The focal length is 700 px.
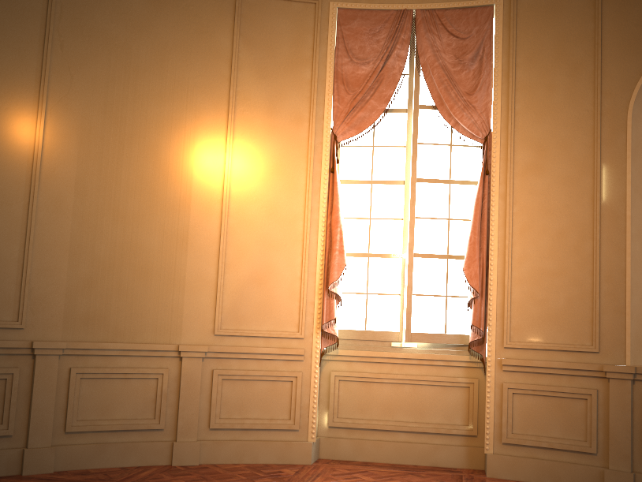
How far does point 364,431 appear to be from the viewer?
566cm

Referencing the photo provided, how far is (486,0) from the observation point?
18.5 feet

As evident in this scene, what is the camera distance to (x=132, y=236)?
5331 millimetres

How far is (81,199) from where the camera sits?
5.18m

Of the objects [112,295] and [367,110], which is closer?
[112,295]

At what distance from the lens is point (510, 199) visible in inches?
211

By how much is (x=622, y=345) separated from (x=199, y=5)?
4.14m

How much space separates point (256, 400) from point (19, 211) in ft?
7.19

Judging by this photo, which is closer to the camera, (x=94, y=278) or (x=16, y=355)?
(x=16, y=355)

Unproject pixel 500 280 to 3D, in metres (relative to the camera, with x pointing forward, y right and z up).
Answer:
(5.32, 1.38, -0.30)

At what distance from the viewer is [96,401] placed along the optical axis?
201 inches

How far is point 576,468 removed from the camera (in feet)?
15.9

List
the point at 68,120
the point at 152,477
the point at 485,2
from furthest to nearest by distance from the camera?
the point at 485,2 > the point at 68,120 > the point at 152,477

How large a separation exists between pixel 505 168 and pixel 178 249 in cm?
261

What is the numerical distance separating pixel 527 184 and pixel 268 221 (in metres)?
2.05

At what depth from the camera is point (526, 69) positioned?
17.9ft

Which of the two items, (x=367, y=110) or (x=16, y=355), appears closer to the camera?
(x=16, y=355)

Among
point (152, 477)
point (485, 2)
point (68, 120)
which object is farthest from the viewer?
point (485, 2)

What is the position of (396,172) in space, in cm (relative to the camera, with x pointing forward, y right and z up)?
(588, 64, 58)

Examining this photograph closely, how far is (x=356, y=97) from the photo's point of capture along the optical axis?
225 inches

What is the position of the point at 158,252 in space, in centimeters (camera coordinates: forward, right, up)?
(539, -123, -8)

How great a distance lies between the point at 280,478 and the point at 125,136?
2.75 m

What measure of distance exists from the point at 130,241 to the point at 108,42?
1502 mm
